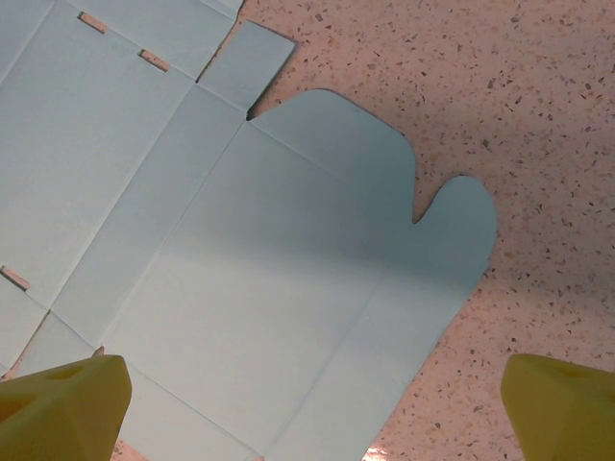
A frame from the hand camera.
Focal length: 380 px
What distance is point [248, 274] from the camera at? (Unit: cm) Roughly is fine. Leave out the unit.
20

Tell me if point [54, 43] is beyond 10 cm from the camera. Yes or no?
Yes

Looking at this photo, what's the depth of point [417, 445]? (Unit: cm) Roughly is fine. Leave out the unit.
19

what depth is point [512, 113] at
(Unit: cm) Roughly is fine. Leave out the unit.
19

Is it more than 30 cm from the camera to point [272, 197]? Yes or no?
No

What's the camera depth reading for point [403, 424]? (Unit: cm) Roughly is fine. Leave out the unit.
19

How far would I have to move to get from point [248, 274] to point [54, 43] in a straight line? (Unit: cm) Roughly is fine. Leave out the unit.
18

